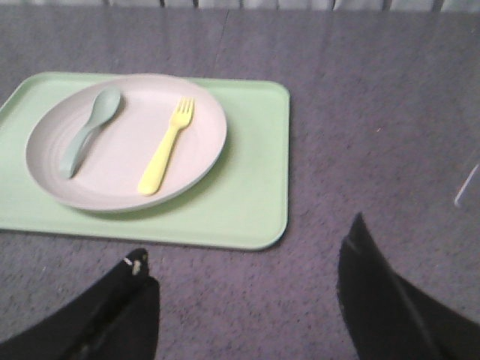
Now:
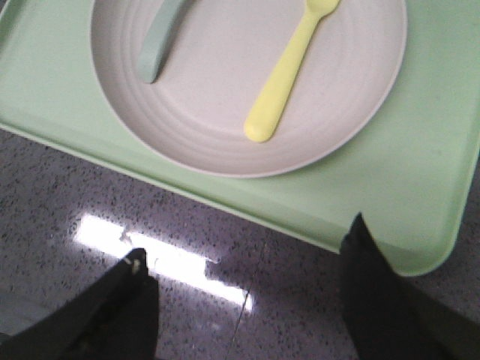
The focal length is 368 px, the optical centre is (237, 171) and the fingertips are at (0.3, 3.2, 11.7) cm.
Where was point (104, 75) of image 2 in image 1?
[38, 177]
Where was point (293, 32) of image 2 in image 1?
[164, 138]
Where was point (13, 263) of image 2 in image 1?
out of view
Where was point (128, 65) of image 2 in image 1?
[53, 172]
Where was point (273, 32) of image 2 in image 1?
[152, 140]
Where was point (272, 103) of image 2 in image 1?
[155, 172]
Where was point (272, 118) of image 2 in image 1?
[156, 180]
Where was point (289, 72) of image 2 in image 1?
[163, 157]
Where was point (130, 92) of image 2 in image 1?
[55, 187]
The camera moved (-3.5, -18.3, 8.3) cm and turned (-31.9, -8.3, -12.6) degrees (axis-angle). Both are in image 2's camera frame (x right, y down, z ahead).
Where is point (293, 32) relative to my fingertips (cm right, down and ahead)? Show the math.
In image 1: (164, 138)
Lens distortion: small
With the camera's turn undone = (164, 138) rotated by (31.9, 8.3, 12.6) degrees = (245, -116)
Parallax in y = -116 - 32 = -148 px
Pixels from centre = -116 - 171 = -287 px
Depth = (focal length * move down - pixels from centre * move ahead) / parallax = (368 * (-18.3) - (-287) * 8.3) / (-148) = (-6734.4 - (-2382.1)) / (-148) = -4352.3 / (-148) = 29.4 cm
Right of the camera = (x - centre x) * depth / focal length = (293 - 237) * 29.4 / 368 = 4.5 cm
Down from the camera = (y - centre y) * depth / focal length = (32 - 171) * 29.4 / 368 = -11.1 cm
From the fingertips = (right, down, depth) - fingertips = (4.5, -11.1, 29.4) - (0.3, 3.2, 11.7) = (4.2, -14.3, 17.7) cm
Would closing now pinch that exact spot? no
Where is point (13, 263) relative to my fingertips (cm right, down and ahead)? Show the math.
In image 1: out of view, so can't triangulate
Estimated depth ≈ 27.8 cm
Right of the camera = (x - centre x) * depth / focal length = (13 - 237) * 27.8 / 368 = -16.9 cm
Down from the camera = (y - centre y) * depth / focal length = (263 - 171) * 27.8 / 368 = 7.0 cm
From the fingertips = (right, down, depth) - fingertips = (-16.9, 7.0, 27.8) - (0.3, 3.2, 11.7) = (-17.2, 3.8, 16.1) cm
Would closing now pinch that exact spot? no
